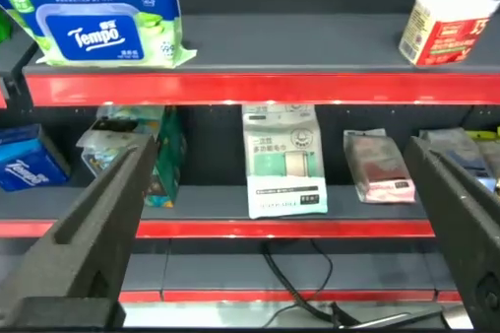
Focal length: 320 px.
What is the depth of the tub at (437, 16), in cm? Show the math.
Physical size ≈ 8.8 cm
Opposite edges: (415, 1), (476, 41)
Size in the image = √((476 − 415)² + (41 − 1)²) = 73 px
Distance = focal length × physical size ÷ size in the image = 320 × 8.8 ÷ 73 = 38.6 cm
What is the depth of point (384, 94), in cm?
40.6
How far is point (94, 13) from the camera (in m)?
0.338
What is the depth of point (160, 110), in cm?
65.6
